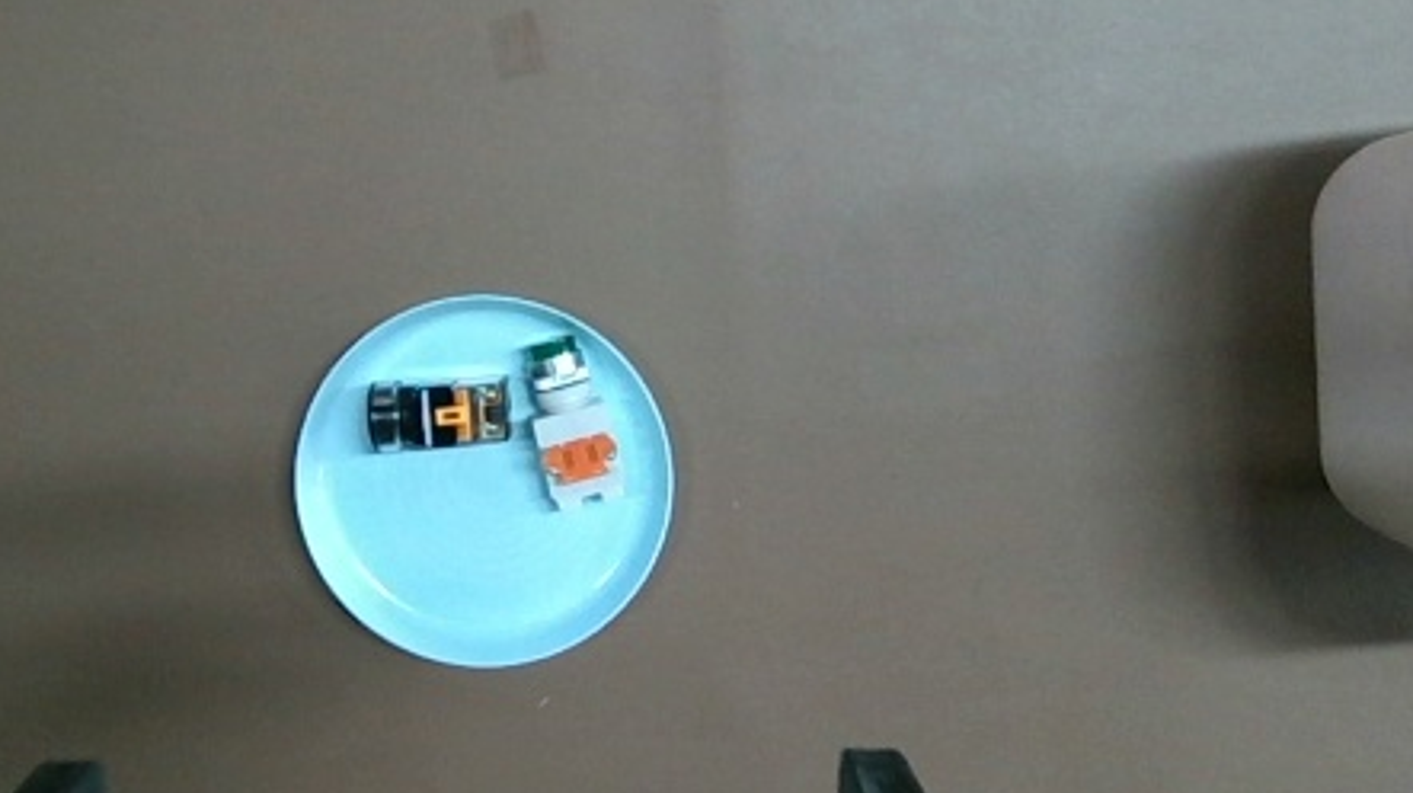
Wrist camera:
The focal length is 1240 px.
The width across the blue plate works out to 7.3 inches.
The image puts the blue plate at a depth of 24.4 inches.
